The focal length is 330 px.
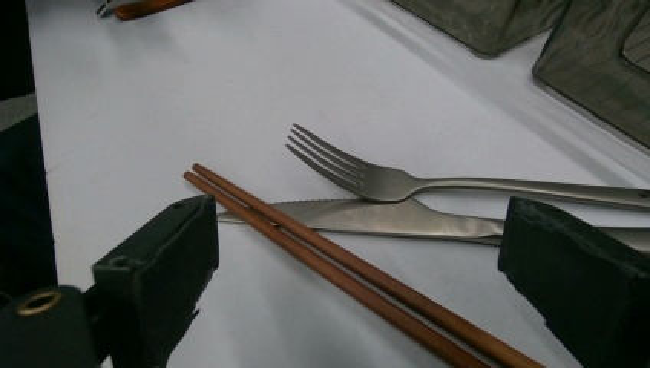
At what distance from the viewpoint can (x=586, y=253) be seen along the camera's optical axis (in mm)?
65

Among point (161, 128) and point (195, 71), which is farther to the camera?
point (195, 71)

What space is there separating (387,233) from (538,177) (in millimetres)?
79

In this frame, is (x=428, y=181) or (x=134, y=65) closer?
(x=428, y=181)

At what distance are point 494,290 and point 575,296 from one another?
64mm

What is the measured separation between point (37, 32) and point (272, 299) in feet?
1.053

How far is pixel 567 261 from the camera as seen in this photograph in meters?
0.070

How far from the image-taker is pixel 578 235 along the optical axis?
0.226ft

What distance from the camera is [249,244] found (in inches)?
5.84

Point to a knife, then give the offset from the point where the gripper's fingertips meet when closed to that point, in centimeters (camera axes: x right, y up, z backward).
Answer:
(368, 220), offset (1.1, -1.0, -3.7)

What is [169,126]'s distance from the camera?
200 millimetres

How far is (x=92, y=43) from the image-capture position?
26.6cm

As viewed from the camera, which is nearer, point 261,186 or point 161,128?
point 261,186

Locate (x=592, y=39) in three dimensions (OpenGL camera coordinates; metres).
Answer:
(0.128, 0.069, -0.158)

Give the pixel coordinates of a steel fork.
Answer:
(368, 180)

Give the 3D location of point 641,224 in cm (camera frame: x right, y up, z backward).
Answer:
(13.4, -1.7, -14.0)

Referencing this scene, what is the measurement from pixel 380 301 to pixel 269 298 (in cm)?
4.4

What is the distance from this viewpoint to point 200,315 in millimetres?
131

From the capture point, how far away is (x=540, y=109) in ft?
0.600
